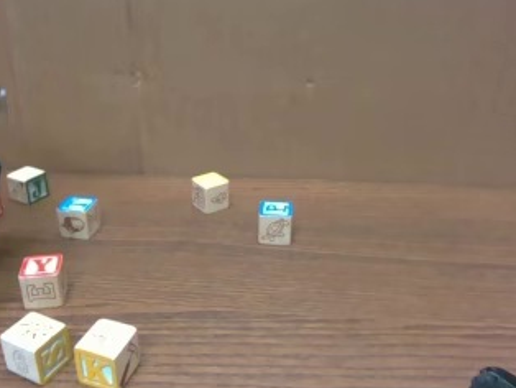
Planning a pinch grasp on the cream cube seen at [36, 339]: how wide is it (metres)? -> 0.043 metres
